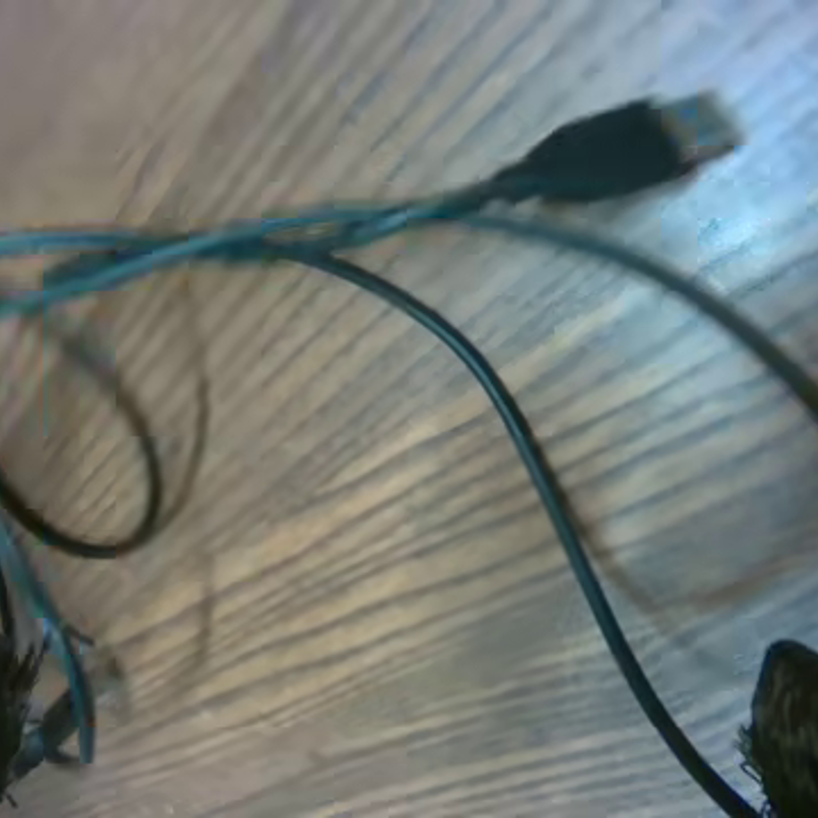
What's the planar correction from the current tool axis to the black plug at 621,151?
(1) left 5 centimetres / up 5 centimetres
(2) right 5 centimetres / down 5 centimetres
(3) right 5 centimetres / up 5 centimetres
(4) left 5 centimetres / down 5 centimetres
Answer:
(3)
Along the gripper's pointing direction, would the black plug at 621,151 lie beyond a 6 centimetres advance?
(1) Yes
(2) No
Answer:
(1)
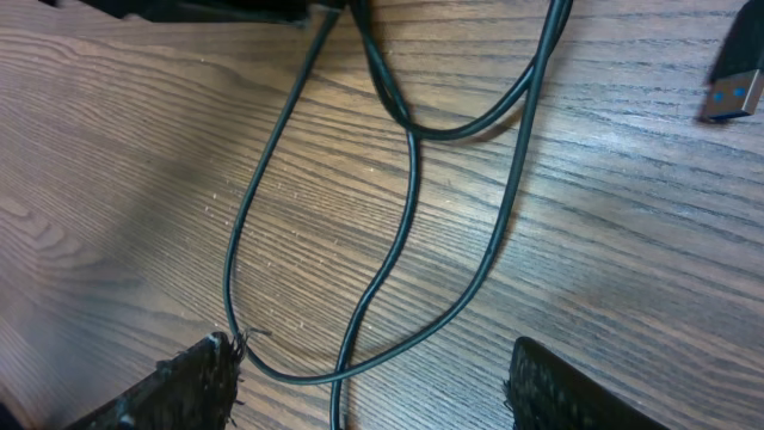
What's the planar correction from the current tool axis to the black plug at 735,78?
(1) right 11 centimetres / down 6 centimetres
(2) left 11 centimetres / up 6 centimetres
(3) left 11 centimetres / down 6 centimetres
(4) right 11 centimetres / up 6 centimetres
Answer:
(4)
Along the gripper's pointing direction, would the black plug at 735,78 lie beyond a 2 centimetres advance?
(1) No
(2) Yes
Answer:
(2)
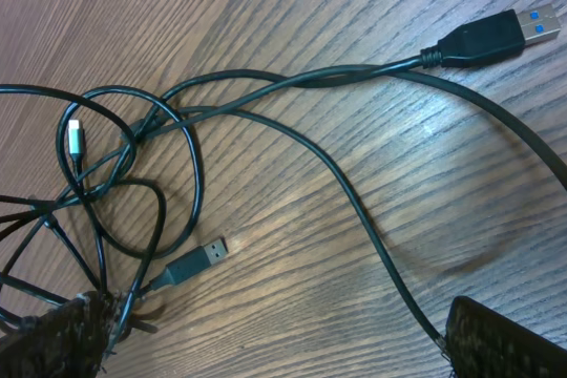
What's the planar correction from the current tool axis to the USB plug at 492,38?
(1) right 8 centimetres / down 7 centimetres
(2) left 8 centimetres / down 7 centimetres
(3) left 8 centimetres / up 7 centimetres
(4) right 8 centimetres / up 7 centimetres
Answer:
(4)
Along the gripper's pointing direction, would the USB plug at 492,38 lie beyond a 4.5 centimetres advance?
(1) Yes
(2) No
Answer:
(1)
